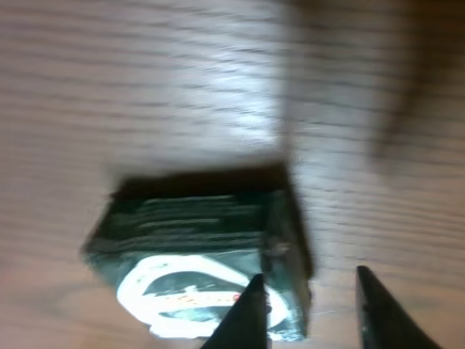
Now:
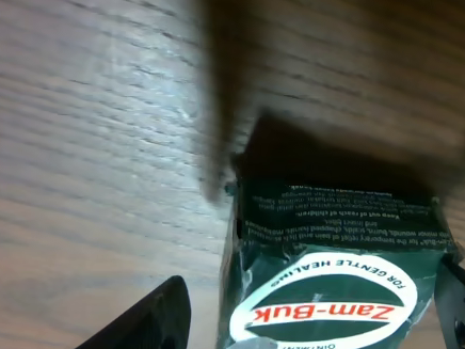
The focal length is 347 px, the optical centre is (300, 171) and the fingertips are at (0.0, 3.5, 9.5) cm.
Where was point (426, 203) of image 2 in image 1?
[261, 200]
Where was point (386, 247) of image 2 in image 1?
[196, 249]
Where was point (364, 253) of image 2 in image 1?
[189, 255]
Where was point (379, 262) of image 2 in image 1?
[203, 259]
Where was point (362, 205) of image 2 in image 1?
[193, 212]
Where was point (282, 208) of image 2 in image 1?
[130, 222]
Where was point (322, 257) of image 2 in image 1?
[155, 260]
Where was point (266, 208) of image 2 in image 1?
[118, 223]
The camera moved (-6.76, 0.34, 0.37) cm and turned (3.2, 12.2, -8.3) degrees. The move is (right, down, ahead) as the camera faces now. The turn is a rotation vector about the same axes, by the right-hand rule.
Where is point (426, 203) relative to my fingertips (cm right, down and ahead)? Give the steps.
In image 1: (261, 200)
Lens distortion: small
With the camera's turn undone = (261, 200) rotated by (-3.2, -12.2, 8.3) degrees = (177, 210)
Parallax in x = 177 − 426 = -249 px
Pixels from centre = 177 − 300 = -123 px
Depth = (focal length × move right − pixels from centre × move ahead) / parallax = (347 × (-6.76) − (-123) × 0.37) / (-249) = (-2345.72 − (-45.51)) / (-249) = -2300.21 / (-249) = 9.2 cm
Right of the camera = (x − centre x) × depth / focal length = (426 − 300) × 9.2 / 347 = 3.3 cm
Down from the camera = (y − centre y) × depth / focal length = (203 − 171) × 9.2 / 347 = 0.8 cm
From the fingertips = (right, down, depth) − fingertips = (3.3, 0.8, 9.2) − (0.0, 3.5, 9.5) = (3.3, -2.7, -0.3) cm
Is that point where the fingertips would close? no
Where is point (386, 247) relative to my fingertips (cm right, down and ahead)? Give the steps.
In image 1: (196, 249)
Lens distortion: small
With the camera's turn undone = (196, 249) rotated by (-3.2, -12.2, 8.3) degrees = (93, 255)
Parallax in x = 93 − 386 = -293 px
Pixels from centre = 93 − 300 = -207 px
Depth = (focal length × move right − pixels from centre × move ahead) / parallax = (347 × (-6.76) − (-207) × 0.37) / (-293) = (-2345.72 − (-76.59)) / (-293) = -2269.13 / (-293) = 7.7 cm
Right of the camera = (x − centre x) × depth / focal length = (386 − 300) × 7.7 / 347 = 1.9 cm
Down from the camera = (y − centre y) × depth / focal length = (247 − 171) × 7.7 / 347 = 1.7 cm
From the fingertips = (right, down, depth) − fingertips = (1.9, 1.7, 7.7) − (0.0, 3.5, 9.5) = (1.9, -1.8, -1.8) cm
Is that point where the fingertips would close? no
